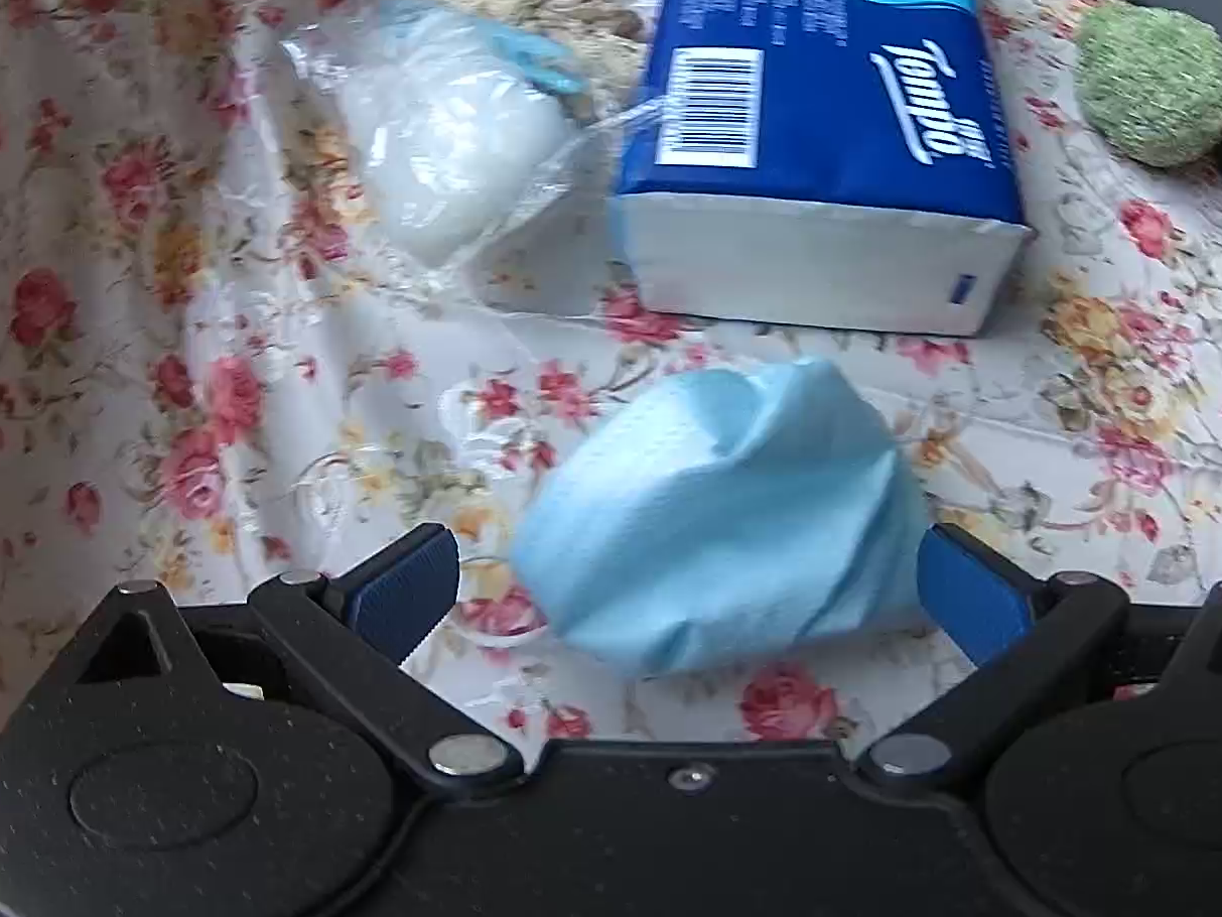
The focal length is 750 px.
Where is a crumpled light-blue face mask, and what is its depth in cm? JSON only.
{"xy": [717, 518], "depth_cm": 12.7}
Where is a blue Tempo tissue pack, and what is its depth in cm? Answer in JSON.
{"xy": [818, 105], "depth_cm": 16.2}
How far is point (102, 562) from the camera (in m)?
0.16
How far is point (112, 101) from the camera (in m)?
0.17
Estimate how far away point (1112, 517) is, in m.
0.17
